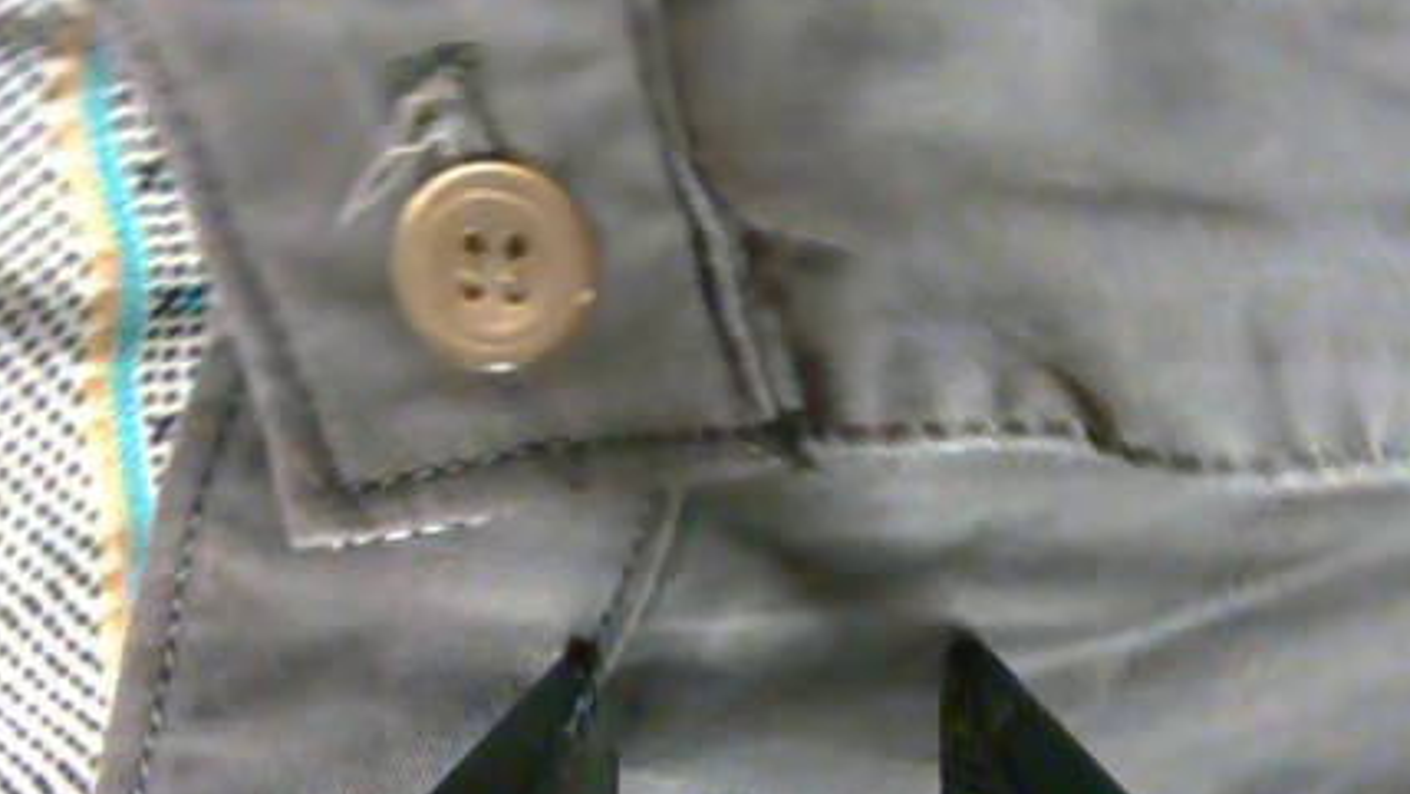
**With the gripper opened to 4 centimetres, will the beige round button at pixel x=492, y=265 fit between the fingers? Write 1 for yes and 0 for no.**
1

